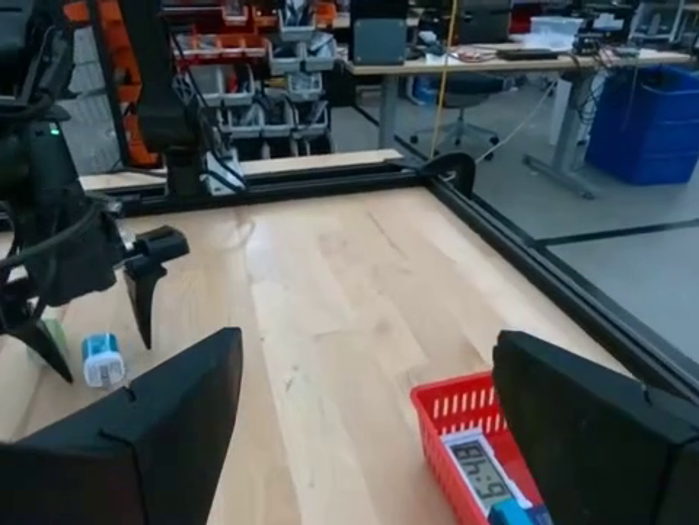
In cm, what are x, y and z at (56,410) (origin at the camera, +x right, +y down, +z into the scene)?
(-23.0, 11.6, 35.2)

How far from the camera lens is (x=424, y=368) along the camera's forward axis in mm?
409

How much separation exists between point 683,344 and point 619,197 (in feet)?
4.369

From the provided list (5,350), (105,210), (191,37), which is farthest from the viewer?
(191,37)

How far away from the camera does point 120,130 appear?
2.400 meters

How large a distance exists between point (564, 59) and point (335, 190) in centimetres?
224.0

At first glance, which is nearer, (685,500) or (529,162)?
(685,500)

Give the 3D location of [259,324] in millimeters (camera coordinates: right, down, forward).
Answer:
(-87, 60, 451)

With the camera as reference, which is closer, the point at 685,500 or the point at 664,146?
the point at 685,500

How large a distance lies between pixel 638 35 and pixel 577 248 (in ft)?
13.657

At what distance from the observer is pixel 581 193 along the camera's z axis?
2.870 meters

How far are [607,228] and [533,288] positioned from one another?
7.549 ft

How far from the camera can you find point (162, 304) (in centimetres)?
47.3

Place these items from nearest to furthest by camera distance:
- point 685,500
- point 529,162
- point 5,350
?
point 685,500 < point 5,350 < point 529,162

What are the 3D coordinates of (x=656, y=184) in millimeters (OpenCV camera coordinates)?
(1893, -482, 3027)

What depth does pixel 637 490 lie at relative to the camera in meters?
0.066

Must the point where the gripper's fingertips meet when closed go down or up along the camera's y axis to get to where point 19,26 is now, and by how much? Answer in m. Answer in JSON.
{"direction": "up", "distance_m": 0.169}

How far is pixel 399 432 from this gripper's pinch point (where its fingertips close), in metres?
0.266

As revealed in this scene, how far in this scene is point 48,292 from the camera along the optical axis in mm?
306

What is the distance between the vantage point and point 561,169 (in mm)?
3071

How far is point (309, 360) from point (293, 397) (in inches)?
1.73

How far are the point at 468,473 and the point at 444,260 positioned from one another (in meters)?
0.295

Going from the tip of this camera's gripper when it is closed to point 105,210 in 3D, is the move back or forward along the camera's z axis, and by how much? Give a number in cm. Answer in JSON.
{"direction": "forward", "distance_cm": 21.8}

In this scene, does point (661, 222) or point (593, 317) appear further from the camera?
point (661, 222)

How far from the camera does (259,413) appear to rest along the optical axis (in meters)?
0.360

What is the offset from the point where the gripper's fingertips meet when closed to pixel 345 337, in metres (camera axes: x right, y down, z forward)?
(-0.008, 0.051, 0.331)

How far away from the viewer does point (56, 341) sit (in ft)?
1.254
